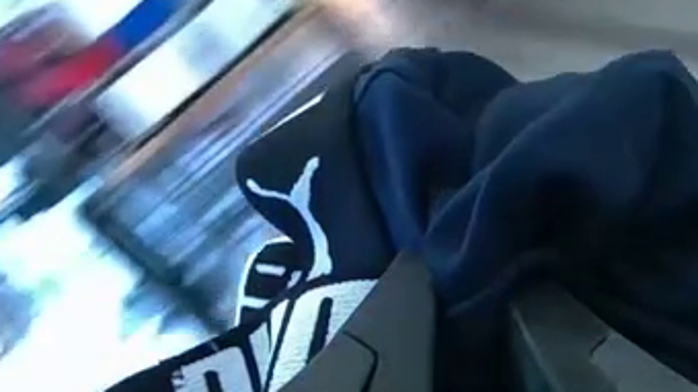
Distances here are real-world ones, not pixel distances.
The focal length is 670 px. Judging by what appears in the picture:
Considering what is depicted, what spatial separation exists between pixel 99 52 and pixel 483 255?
3.650 meters

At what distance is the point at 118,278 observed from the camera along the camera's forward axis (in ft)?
11.846

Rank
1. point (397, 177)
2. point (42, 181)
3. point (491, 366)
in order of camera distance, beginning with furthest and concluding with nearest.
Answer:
point (42, 181), point (397, 177), point (491, 366)

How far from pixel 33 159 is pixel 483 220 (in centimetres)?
375.6

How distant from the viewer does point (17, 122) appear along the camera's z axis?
343.6 centimetres

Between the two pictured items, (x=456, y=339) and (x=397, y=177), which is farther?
(x=397, y=177)

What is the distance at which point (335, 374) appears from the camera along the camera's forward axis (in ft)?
0.227

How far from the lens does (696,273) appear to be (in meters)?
0.095

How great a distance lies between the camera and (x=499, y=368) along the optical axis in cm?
8.8

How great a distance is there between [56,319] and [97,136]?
971 mm

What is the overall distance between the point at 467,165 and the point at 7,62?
146.85 inches

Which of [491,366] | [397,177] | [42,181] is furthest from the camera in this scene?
[42,181]

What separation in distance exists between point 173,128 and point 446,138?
356.9 cm

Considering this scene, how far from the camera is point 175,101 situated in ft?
11.612

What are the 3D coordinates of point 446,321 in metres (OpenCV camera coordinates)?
(0.013, 0.017, 0.090)

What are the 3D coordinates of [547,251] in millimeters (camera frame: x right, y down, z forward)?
(28, 8, 92)

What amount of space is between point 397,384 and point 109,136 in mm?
3680

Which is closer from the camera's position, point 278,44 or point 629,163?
point 629,163

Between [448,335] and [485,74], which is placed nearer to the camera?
[448,335]

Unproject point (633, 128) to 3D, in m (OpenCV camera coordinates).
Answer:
(0.043, -0.010, 0.097)

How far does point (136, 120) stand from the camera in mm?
3524

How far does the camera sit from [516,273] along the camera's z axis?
9.0 cm

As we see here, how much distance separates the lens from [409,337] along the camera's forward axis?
0.078 meters
